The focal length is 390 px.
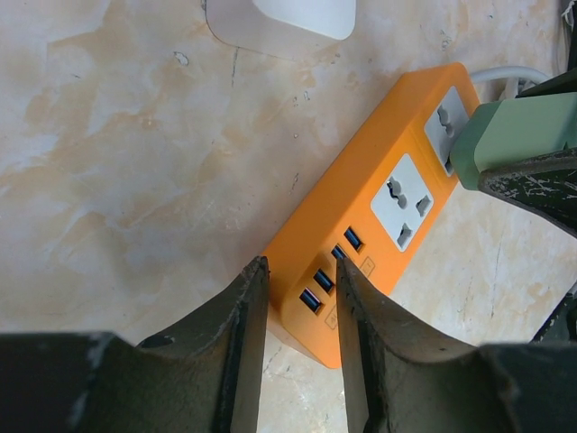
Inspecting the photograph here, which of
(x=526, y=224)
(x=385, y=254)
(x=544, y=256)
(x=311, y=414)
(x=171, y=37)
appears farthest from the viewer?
(x=544, y=256)

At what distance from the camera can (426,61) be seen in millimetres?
224

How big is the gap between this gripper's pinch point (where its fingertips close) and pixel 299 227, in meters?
0.02

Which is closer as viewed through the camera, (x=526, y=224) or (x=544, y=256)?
(x=526, y=224)

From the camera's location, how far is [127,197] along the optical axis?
0.453 feet

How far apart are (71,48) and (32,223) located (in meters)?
0.06

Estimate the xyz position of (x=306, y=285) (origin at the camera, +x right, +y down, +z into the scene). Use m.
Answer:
(0.007, 0.026, 0.147)

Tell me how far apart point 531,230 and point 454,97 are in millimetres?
191

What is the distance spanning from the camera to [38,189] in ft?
0.40

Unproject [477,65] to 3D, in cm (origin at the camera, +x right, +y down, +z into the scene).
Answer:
(12.6, -10.0, 25.3)

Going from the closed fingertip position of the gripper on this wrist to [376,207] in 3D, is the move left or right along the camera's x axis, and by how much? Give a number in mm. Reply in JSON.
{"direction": "right", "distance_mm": 32}

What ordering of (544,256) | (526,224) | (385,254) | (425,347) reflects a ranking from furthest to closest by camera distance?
(544,256) → (526,224) → (385,254) → (425,347)

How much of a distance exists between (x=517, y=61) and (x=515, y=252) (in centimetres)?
14.7

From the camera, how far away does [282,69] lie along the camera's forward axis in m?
0.17

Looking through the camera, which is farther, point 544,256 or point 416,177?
point 544,256

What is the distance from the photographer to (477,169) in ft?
0.56

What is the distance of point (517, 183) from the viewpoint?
0.15 m

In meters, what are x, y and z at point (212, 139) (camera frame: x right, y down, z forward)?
(-0.030, -0.030, 0.154)

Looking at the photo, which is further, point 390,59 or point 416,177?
point 390,59

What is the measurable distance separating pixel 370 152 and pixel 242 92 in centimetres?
6.1

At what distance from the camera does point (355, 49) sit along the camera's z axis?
19.2 centimetres

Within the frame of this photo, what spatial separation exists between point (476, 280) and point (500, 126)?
143 millimetres

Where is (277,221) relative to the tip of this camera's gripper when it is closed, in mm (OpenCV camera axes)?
(-10, -17, 25)

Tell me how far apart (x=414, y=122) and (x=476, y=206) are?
124 millimetres

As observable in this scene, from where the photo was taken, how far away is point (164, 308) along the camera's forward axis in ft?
0.49

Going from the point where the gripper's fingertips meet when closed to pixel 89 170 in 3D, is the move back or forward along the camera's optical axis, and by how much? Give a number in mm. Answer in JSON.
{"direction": "back", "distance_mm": 19}

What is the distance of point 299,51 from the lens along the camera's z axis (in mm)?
162
